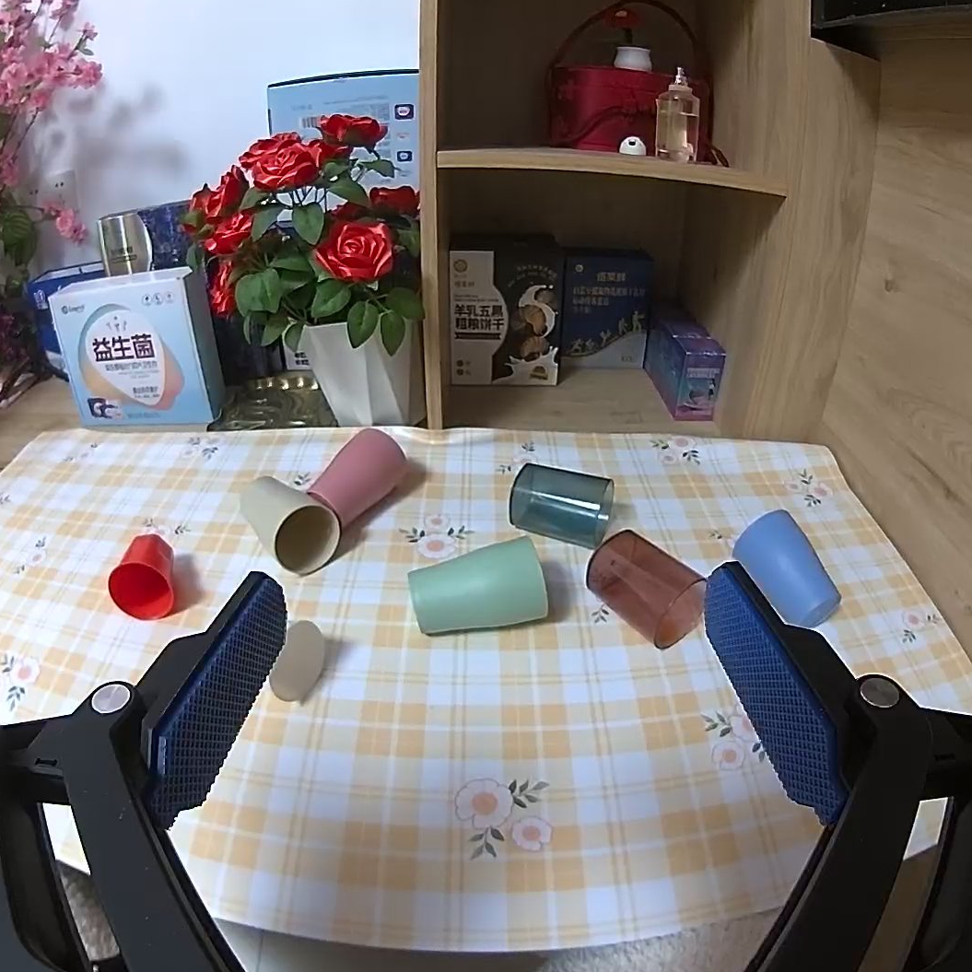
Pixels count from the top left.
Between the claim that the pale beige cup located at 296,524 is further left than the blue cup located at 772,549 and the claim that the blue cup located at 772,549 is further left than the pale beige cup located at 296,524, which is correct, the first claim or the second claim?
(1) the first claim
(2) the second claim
1

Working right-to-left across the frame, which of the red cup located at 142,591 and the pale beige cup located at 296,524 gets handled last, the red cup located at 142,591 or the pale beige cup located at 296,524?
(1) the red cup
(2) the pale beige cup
1

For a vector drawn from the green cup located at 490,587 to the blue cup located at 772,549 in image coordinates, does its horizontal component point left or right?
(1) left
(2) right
2

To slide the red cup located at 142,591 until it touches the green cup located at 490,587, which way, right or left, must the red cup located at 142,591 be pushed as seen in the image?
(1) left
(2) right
2

